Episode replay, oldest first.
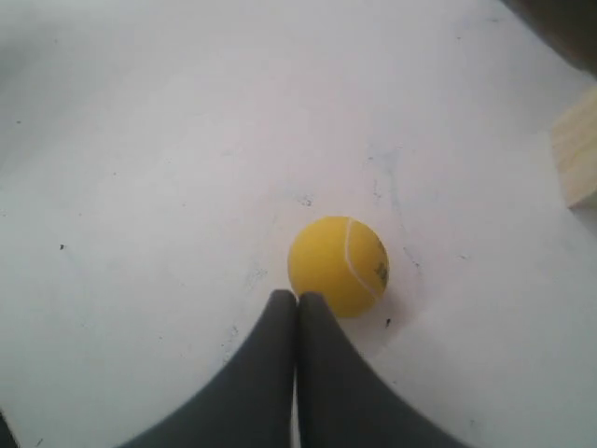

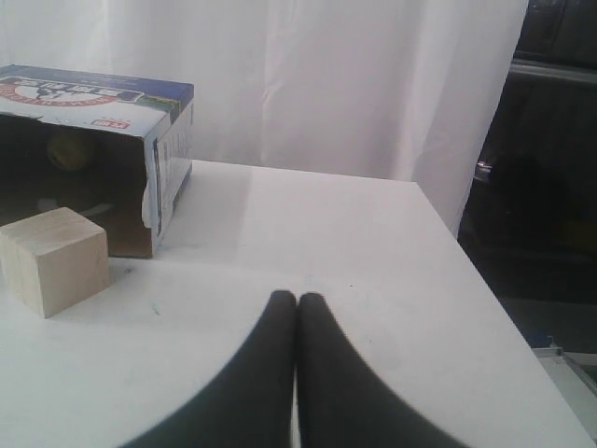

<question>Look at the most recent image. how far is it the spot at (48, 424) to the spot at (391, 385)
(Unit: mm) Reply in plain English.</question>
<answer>The real-world distance between the spot at (48, 424) and the spot at (391, 385) is approximately 239 millimetres.</answer>
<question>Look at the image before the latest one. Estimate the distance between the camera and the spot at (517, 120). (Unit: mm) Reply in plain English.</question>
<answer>The camera's distance to the spot at (517, 120) comes out to 343 millimetres.</answer>
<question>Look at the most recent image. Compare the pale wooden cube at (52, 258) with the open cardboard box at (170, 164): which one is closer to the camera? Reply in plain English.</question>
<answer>Looking at the pale wooden cube at (52, 258) and the open cardboard box at (170, 164), what sits nearer the lens is the pale wooden cube.</answer>
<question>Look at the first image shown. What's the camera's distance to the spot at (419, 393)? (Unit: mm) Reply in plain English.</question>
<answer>From where the picture was taken, the spot at (419, 393) is about 277 millimetres away.</answer>
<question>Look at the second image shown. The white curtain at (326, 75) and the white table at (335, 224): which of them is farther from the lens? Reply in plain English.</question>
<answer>Checking the white curtain at (326, 75) against the white table at (335, 224), the farther from the camera turns out to be the white curtain.</answer>
